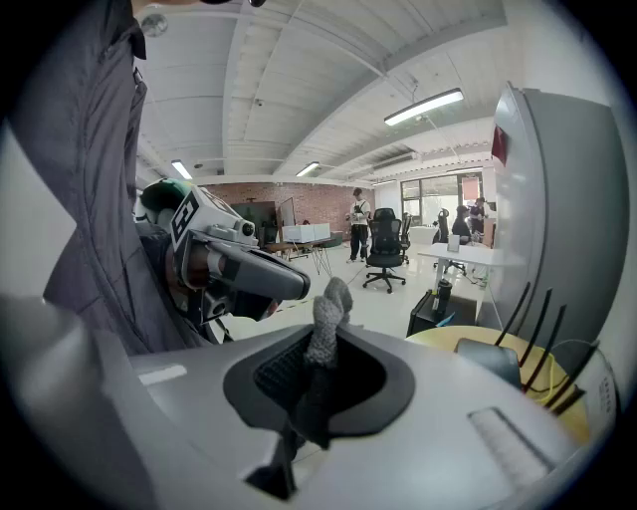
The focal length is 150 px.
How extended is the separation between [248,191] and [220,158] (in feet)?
4.574

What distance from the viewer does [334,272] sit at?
9.667 ft

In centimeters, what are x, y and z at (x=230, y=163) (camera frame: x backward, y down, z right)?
(-315.6, -224.4, -232.9)

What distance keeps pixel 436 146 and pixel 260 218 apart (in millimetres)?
5140

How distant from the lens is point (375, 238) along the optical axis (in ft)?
7.478

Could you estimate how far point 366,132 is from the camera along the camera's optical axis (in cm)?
261.0

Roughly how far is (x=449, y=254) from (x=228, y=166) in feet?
15.561

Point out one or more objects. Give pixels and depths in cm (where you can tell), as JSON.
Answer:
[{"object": "router", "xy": [492, 361]}, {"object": "grey cloth", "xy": [328, 316], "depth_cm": 9.8}]

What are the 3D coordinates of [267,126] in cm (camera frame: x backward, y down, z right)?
(-211.2, -223.1, -96.8)

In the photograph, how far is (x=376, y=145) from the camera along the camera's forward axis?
2894 mm

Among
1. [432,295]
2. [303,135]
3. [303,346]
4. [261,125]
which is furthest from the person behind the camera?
[303,135]

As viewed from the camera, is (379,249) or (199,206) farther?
(379,249)

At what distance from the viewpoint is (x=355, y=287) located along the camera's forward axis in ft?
7.472

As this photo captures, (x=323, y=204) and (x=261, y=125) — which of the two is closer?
(x=261, y=125)

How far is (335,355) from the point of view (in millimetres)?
83

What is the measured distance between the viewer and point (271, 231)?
3857 mm

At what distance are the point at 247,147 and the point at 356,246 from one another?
131.53 inches

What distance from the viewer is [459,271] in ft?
7.237
